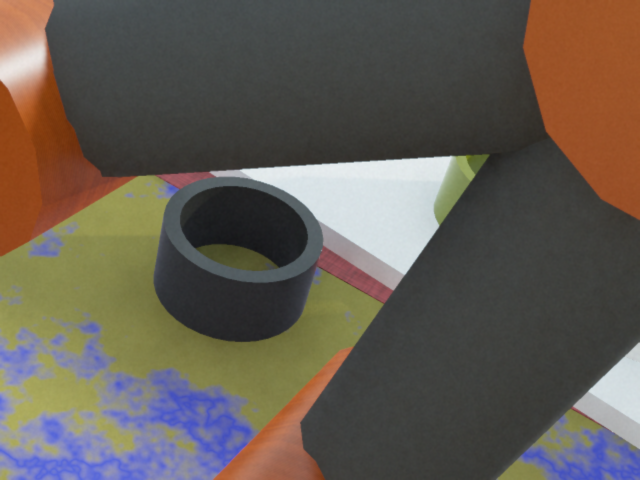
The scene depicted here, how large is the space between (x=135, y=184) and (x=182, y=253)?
0.429ft

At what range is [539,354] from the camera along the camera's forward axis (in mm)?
260

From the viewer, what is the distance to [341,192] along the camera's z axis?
0.679 m

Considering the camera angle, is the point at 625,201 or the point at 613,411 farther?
the point at 613,411

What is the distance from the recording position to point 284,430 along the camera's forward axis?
0.354 m

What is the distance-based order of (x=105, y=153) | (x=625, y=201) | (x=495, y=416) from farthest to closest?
(x=105, y=153), (x=495, y=416), (x=625, y=201)

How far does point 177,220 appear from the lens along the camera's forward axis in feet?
1.867

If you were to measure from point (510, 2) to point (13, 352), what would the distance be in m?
0.392

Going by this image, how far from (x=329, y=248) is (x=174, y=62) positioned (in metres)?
0.390

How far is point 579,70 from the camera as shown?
20.1cm

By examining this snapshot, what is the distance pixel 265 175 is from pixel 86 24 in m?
0.383

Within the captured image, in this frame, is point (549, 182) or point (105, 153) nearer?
point (549, 182)

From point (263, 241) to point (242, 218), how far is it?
21 millimetres

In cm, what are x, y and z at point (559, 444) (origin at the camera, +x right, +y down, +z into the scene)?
(13.8, 11.8, 57.1)

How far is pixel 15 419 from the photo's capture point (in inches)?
19.63

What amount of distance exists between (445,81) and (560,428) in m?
0.395

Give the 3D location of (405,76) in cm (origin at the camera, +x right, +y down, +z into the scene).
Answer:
(2.0, -3.9, 23.6)

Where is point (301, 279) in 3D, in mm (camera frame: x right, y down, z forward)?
(-11, 23, 564)

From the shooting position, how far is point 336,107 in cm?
25.1

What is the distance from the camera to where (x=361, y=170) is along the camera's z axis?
0.704 metres

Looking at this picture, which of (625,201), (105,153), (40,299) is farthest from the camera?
(40,299)

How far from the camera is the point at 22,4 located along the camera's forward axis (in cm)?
30.6
